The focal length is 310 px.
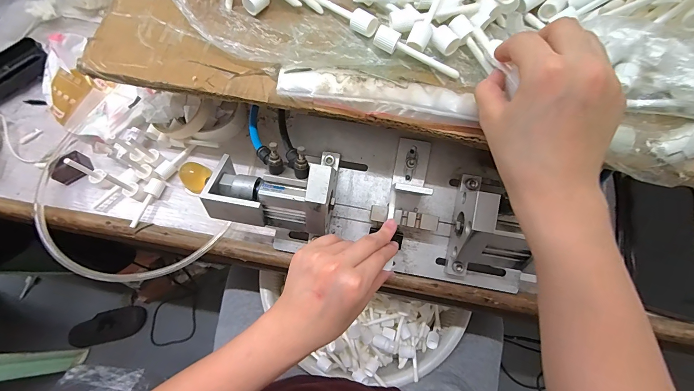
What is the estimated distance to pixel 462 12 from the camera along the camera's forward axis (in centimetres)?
28.7

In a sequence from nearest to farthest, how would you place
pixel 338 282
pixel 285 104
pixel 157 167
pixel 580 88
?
pixel 580 88 < pixel 338 282 < pixel 285 104 < pixel 157 167

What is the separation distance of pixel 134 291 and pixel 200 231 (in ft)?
2.800

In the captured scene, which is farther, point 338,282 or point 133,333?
point 133,333

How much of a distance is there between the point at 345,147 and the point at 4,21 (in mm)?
617

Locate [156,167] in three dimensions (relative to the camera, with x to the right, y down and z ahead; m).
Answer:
(-0.244, -0.036, 0.396)

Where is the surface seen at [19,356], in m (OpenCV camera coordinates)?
(-0.868, 0.427, 0.819)

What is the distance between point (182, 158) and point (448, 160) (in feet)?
1.118

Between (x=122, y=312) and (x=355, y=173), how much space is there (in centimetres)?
104.9

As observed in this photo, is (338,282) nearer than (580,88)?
No

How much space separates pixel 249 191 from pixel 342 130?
0.406 feet

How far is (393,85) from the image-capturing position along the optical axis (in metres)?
0.269

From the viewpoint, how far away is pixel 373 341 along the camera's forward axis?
466mm

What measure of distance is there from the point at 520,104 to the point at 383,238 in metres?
0.159

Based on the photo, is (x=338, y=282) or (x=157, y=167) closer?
(x=338, y=282)

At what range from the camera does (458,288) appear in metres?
0.351

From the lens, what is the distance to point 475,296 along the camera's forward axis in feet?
1.152

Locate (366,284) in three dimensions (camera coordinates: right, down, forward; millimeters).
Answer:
(15, 71, 247)

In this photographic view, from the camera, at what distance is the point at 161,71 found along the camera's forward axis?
0.305 m

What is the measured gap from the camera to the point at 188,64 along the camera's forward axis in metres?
0.304

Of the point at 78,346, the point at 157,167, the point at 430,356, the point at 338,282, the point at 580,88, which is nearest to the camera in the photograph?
the point at 580,88

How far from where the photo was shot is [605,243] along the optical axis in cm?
18.3

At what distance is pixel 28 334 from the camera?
3.384 feet
